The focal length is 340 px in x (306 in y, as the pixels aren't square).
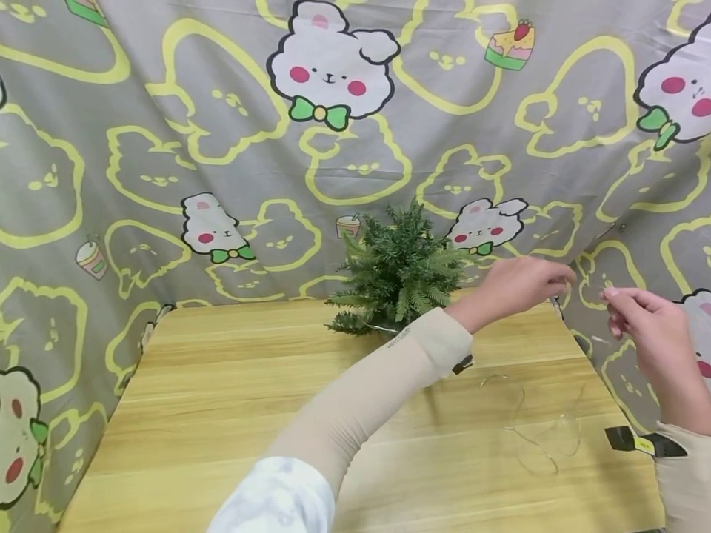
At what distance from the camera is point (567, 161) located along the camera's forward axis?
2.087ft

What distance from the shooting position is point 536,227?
2.455ft

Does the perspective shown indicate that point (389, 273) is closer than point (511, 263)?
No

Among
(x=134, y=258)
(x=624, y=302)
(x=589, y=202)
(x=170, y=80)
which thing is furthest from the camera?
(x=134, y=258)

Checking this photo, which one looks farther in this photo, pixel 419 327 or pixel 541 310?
pixel 541 310

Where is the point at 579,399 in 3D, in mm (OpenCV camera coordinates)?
(459, 303, 656)

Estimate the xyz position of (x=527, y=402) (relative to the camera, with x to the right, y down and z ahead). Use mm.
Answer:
(348, 307, 658)

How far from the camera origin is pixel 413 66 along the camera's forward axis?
1.807ft

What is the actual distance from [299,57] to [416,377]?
1.790 feet

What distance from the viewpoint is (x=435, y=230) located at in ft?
2.583

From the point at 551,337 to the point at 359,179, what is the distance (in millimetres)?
612

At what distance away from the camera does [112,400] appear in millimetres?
735

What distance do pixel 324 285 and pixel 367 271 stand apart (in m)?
0.282

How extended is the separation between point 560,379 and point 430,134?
624 mm

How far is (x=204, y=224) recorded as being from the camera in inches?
29.72

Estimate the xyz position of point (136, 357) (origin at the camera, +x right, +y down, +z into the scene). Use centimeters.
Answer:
(-46.6, 21.8, 80.5)

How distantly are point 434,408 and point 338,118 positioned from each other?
2.083 feet

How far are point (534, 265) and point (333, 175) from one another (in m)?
0.426

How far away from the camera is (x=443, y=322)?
1.273 ft

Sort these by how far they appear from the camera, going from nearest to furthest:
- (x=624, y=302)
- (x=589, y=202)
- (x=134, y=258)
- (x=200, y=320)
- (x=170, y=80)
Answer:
(x=624, y=302) → (x=170, y=80) → (x=589, y=202) → (x=134, y=258) → (x=200, y=320)

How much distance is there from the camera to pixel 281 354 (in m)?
0.778

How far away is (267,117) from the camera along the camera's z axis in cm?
60.7

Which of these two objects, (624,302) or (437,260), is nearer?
(624,302)
